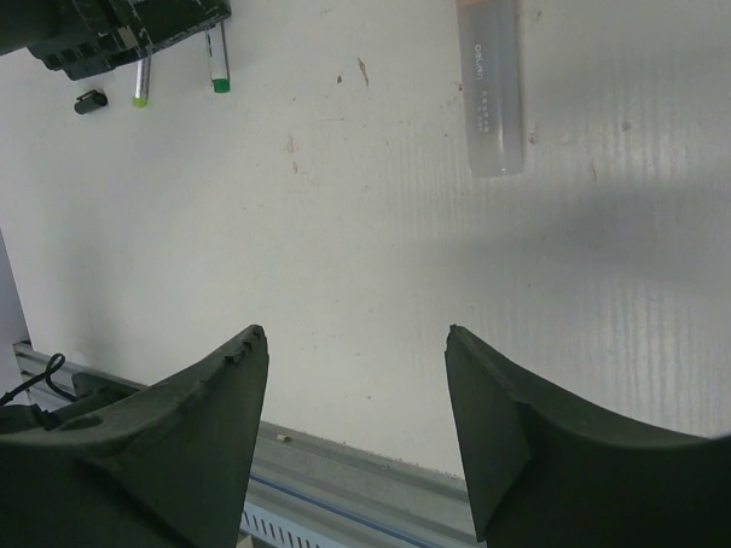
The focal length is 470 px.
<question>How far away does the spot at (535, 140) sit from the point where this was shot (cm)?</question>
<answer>about 21 cm</answer>
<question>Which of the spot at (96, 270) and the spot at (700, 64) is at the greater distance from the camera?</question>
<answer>the spot at (96, 270)</answer>
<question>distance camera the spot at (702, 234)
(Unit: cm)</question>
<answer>about 18 cm</answer>
